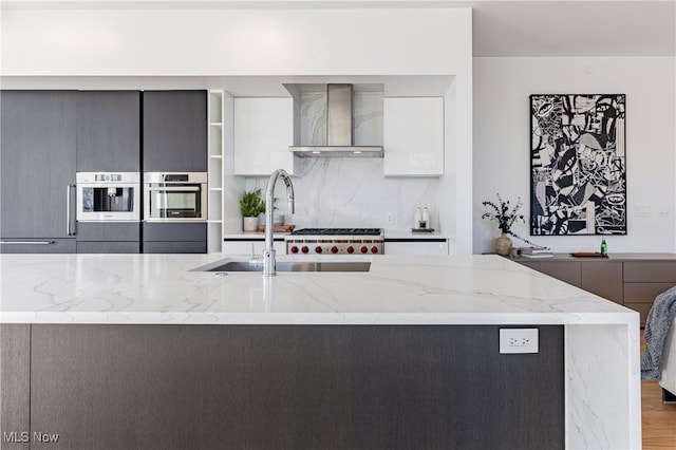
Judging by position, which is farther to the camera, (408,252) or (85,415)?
(408,252)

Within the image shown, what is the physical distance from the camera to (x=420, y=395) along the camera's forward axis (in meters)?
1.24

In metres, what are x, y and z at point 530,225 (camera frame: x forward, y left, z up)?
(4.55, -1.89, -0.01)

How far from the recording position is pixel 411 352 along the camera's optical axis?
124 cm

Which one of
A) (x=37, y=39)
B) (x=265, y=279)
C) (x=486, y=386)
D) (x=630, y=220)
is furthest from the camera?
(x=630, y=220)

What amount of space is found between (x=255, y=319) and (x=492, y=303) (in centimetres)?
60

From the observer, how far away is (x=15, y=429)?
1.25 m

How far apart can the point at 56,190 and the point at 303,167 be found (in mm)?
2162

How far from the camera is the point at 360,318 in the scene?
1099mm

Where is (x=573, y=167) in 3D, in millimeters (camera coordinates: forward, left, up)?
(4535, -2294, 562)

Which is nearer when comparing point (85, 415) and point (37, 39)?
point (85, 415)

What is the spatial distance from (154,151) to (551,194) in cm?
369

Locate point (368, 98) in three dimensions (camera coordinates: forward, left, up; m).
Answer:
(4.52, -0.29, 1.23)

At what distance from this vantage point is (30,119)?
393cm

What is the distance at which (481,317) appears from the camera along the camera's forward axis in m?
1.09

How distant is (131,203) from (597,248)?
14.3ft

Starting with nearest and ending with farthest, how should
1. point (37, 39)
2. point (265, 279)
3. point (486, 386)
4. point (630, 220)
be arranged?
point (486, 386), point (265, 279), point (37, 39), point (630, 220)

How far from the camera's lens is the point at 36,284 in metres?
1.49

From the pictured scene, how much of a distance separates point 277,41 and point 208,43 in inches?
20.7

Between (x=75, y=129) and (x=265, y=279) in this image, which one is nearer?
(x=265, y=279)

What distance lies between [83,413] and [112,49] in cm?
313

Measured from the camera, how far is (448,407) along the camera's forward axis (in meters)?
1.24

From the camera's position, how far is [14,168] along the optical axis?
3.92m
